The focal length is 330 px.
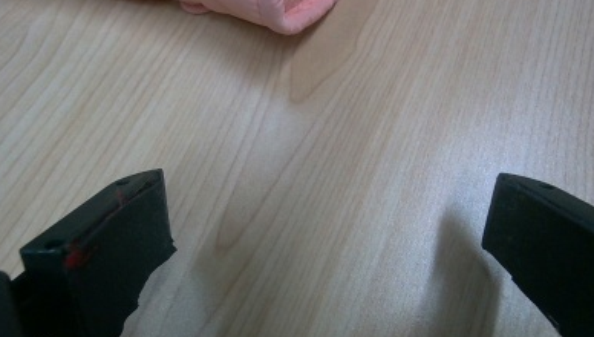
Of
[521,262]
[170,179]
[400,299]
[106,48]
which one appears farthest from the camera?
[106,48]

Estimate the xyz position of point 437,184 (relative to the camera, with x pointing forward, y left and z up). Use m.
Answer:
(0.109, -0.046, -0.005)

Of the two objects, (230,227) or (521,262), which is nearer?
(521,262)

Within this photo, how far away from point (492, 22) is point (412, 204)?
8.4 centimetres

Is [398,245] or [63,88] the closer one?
[398,245]

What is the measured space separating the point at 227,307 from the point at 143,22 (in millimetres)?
126

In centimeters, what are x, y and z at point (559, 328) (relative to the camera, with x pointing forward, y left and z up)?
(6.7, -5.4, -3.3)

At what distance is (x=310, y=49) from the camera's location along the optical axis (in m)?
0.134

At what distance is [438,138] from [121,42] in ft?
0.447

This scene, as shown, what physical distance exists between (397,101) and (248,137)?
56mm

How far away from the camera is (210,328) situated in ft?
0.321

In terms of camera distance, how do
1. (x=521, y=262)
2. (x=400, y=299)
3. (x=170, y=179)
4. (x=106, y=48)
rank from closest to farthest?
1. (x=521, y=262)
2. (x=400, y=299)
3. (x=170, y=179)
4. (x=106, y=48)

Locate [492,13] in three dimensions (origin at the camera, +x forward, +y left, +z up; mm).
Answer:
(133, -78, 62)

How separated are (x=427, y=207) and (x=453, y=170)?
0.053ft

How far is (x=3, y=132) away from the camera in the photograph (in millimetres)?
132

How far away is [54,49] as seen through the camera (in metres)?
0.146

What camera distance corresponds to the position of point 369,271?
10.1cm

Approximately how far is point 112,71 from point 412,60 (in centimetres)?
12.2

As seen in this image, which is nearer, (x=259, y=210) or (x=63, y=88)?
(x=259, y=210)

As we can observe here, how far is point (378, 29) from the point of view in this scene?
0.135 meters

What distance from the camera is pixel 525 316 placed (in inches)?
3.67

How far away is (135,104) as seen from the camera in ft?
0.430

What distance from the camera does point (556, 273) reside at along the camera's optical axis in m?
0.067
